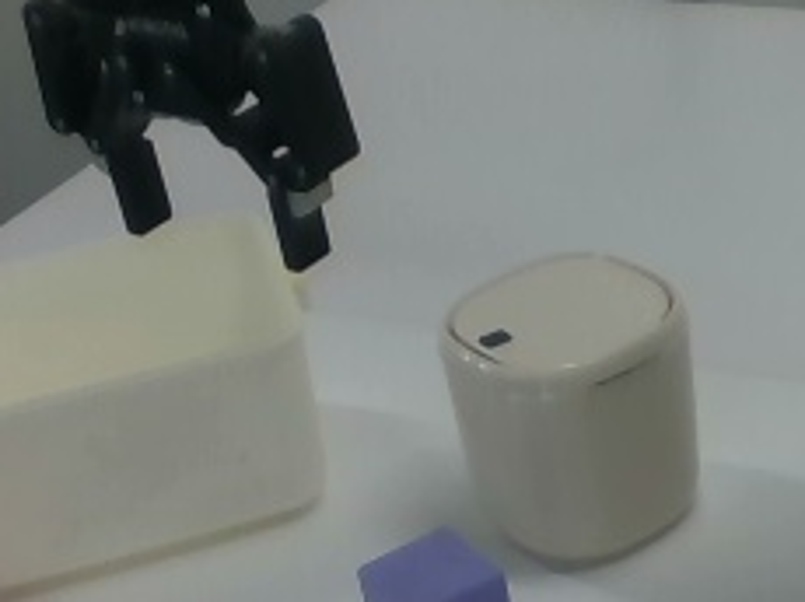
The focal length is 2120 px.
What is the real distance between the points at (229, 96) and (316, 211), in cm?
5.6
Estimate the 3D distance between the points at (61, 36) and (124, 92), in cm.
4.5
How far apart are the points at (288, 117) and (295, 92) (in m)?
0.010
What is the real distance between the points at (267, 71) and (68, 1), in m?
0.082
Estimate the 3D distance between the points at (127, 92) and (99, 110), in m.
0.020
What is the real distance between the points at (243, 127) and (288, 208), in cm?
3.7
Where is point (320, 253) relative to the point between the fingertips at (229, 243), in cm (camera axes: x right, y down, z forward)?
4.2, 0.8, -3.2
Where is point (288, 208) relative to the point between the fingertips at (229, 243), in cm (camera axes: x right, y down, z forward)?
3.2, -0.9, -4.6
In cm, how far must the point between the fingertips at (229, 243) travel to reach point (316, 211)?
6.0
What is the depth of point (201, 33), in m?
0.813
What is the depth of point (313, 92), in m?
0.811
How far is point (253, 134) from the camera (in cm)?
82.8
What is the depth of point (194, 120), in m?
0.843
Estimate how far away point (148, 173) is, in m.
0.904
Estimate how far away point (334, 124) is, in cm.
82.5
